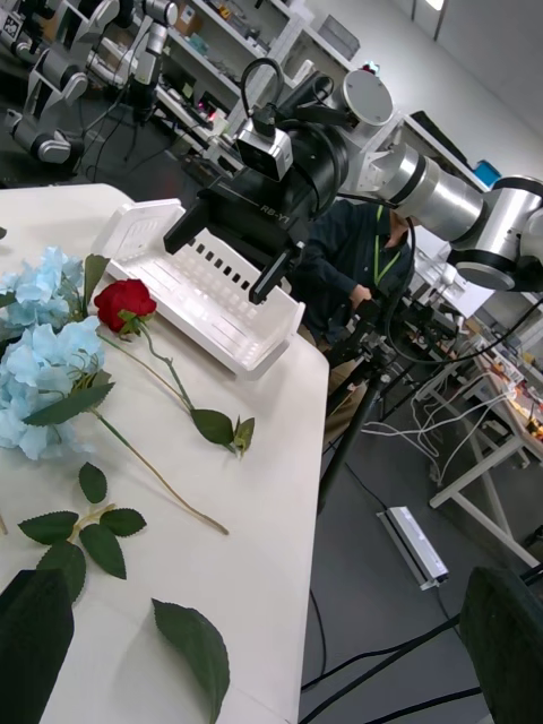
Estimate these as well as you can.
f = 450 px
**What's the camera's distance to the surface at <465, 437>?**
About 153.6 inches from the camera.

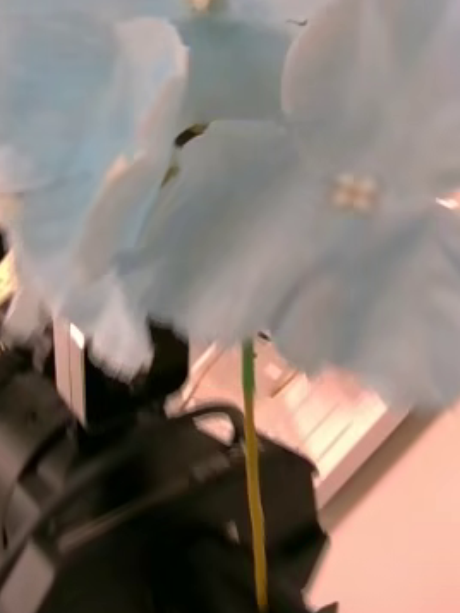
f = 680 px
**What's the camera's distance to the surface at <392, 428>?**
About 26.2 inches from the camera.

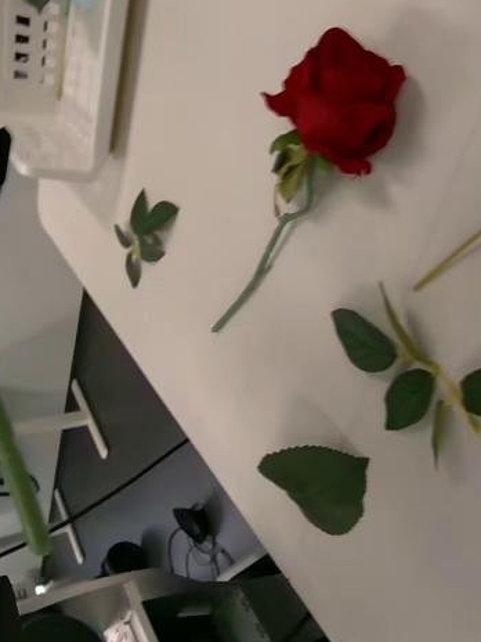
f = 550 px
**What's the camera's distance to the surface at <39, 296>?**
About 115.4 inches from the camera.

